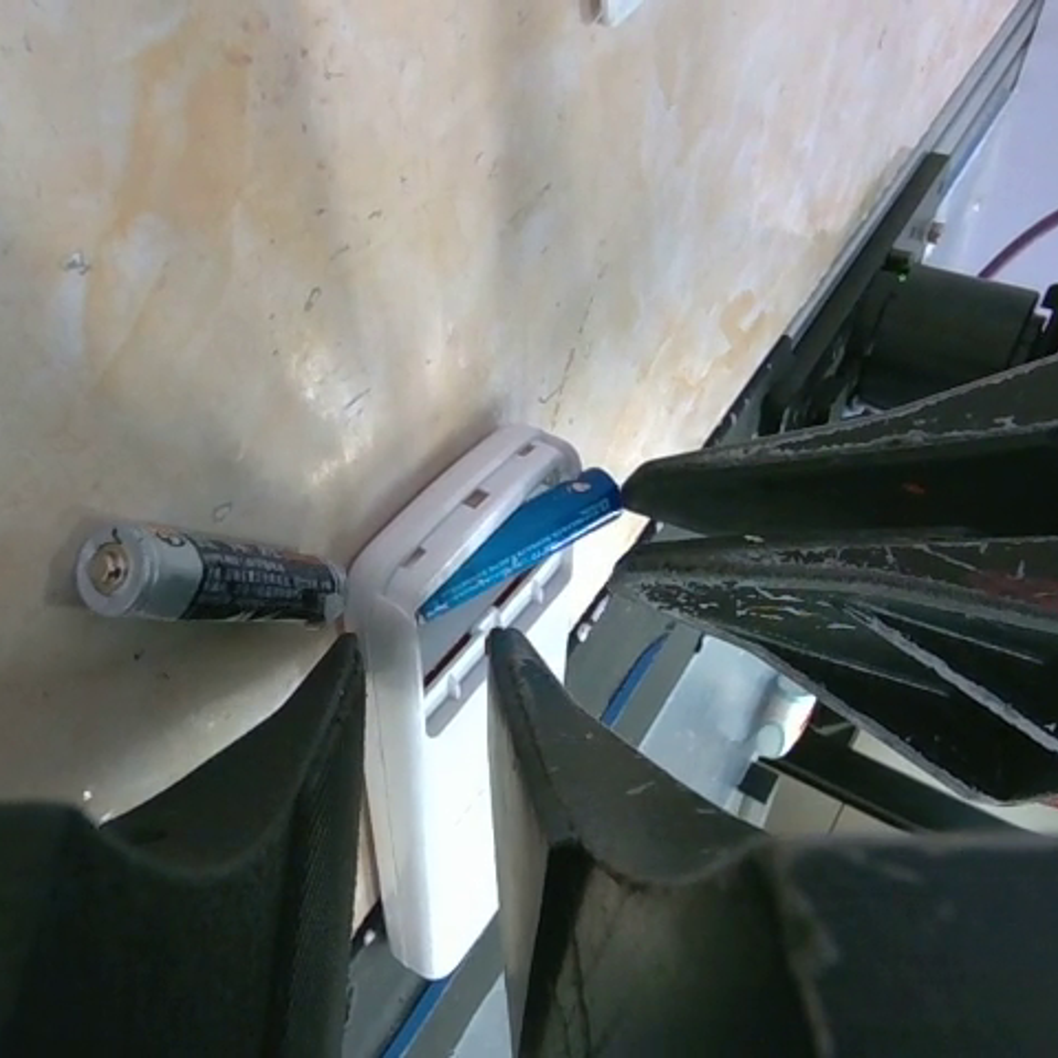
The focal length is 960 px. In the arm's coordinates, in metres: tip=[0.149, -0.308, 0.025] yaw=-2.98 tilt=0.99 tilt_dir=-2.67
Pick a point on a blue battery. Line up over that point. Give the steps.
Blue battery: at (576, 505)
Where the gripper would land: (420, 647)
Gap right in the image ≈ 0.036 m
Gap up in the image ≈ 0.010 m
Image right, in the arm's axes = (cos(yaw), sin(yaw)) = (cos(-2.98), sin(-2.98)) = (-0.987, -0.161)
Image up, in the arm's axes = (-sin(yaw), cos(yaw)) = (0.161, -0.987)
Move = gap right · image right + gap up · image up = 0.036 · (-0.987, -0.161) + 0.010 · (0.161, -0.987) = (-0.034, -0.016) m
New position = tip + move = (0.149, -0.308) + (-0.034, -0.016) = (0.115, -0.324) m
Distance to move = √((-0.034)² + (-0.016)²) = 0.038 m
Lined up to begin with (within 0.02 m)? 0.038 ≥ 0.02, so no
